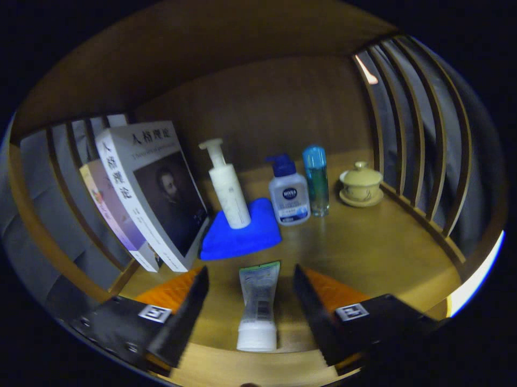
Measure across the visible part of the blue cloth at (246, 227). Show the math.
Physical size ≈ 13.1 cm
Opposite edges: (202, 242), (275, 219)
Size in pixels = sqrt((275 - 202)^2 + (242 - 219)^2) = 77 px
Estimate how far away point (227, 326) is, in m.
0.149
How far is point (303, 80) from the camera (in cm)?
25.8
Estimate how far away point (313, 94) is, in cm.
27.1
